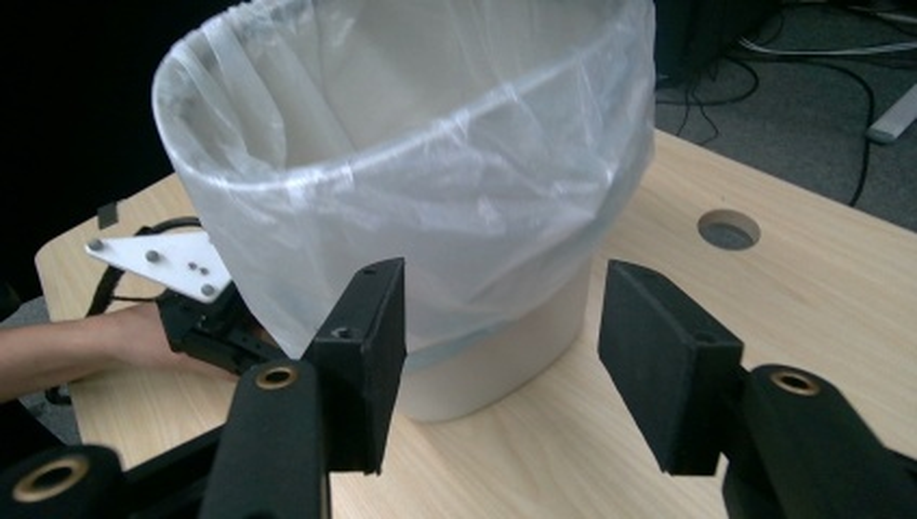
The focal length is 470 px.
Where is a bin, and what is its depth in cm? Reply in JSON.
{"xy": [433, 163], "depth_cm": 15.3}
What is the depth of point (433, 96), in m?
0.35
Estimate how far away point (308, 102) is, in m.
0.29
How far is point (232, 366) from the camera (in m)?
0.32
